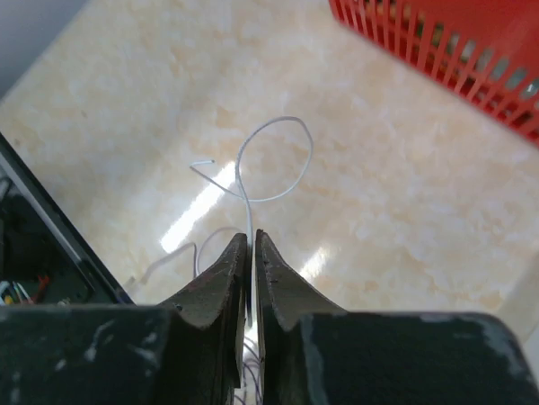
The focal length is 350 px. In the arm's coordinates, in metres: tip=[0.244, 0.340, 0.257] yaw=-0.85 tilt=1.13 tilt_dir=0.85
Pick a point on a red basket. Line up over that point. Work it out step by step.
Red basket: at (471, 31)
Spot straight below the gripper: (311, 264)
Offset right in the picture ≈ 0.143 m
Offset up in the picture ≈ 0.174 m
Picture right, in the arm's axes = (cos(yaw), sin(yaw)) = (cos(-0.85), sin(-0.85)) = (0.660, -0.751)
Picture up, in the arm's axes = (-sin(yaw), cos(yaw)) = (0.751, 0.660)
Move = offset right · picture right + offset up · picture up = 0.143 · (0.660, -0.751) + 0.174 · (0.751, 0.660) = (0.225, 0.007) m
Target = tip + move = (0.244, 0.340) + (0.225, 0.007) = (0.469, 0.347) m
Distance to move = √(0.225² + 0.007²) = 0.225 m
Lined up already (within 0.02 m)? 0.225 ≥ 0.02, so no
